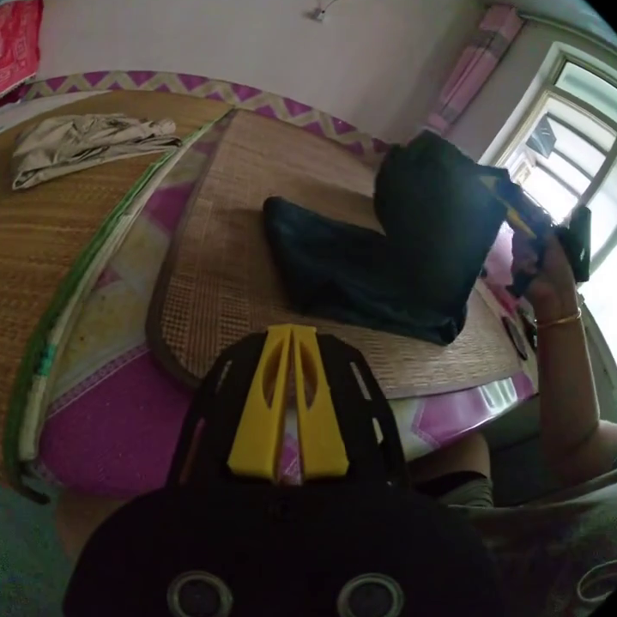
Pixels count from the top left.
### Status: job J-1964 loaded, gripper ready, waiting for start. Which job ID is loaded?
The loaded job is J-1964.

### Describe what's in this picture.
A person holding a gripper device lifts part of a dark garment on a woven mat, with a beige cloth to the left, a window to the right and a yellow-jawed gripper in the foreground.

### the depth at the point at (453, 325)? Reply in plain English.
49.9 centimetres from the camera.

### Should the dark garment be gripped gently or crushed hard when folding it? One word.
Gently

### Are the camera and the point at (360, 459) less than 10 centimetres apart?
Yes

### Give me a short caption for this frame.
Folding a dark garment on a woven mat with handheld grippers.

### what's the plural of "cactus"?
Cacti or cactuses

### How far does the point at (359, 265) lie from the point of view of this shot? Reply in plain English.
47.6 centimetres or so.

